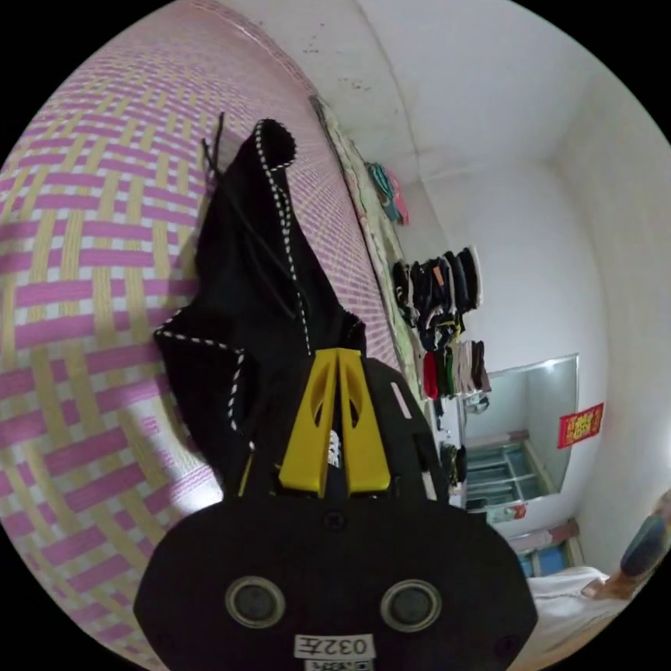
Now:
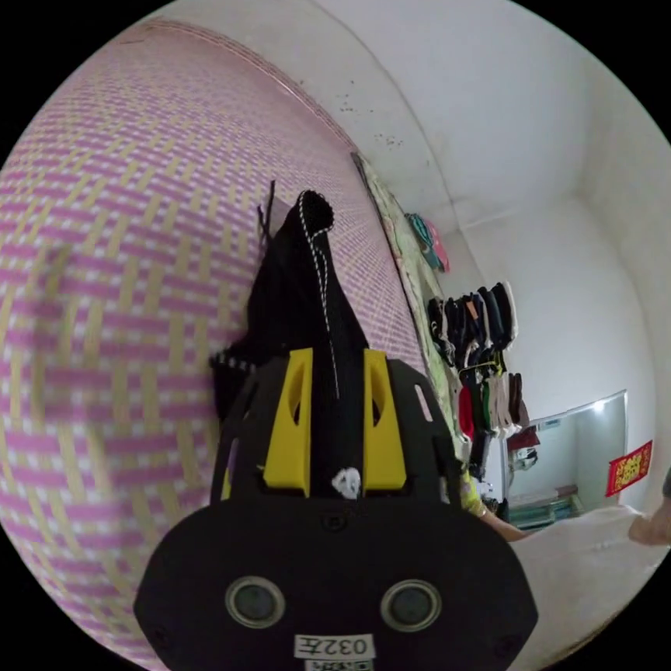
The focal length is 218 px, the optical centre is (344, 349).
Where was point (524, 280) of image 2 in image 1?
[486, 239]
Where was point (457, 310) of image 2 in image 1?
[424, 276]
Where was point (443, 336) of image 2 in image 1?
[408, 303]
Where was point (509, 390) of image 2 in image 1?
[472, 357]
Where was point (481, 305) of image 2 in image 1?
[448, 271]
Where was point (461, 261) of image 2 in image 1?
[421, 214]
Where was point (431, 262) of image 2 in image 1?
[390, 215]
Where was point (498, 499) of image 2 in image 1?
[457, 446]
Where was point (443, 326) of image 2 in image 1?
[408, 292]
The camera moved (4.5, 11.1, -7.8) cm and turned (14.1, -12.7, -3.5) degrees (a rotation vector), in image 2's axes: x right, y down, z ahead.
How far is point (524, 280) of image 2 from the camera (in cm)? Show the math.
Match in image 1: (486, 239)
Lens distortion: too large to triangulate
Depth by eye: about 184.2 cm
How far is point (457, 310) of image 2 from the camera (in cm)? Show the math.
Match in image 1: (424, 276)
Lens distortion: too large to triangulate
Depth by eye: about 105.4 cm
